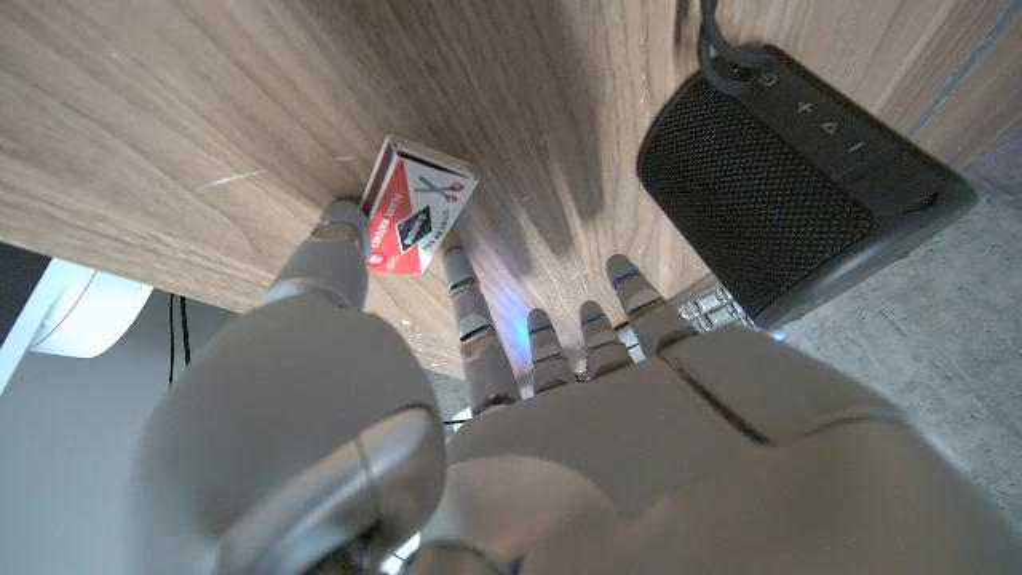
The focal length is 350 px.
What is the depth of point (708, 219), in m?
0.159
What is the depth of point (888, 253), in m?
0.124
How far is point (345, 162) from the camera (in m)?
0.124
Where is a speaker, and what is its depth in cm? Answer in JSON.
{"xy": [800, 194], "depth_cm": 13.0}
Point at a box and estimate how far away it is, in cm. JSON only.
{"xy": [420, 186], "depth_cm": 12.7}
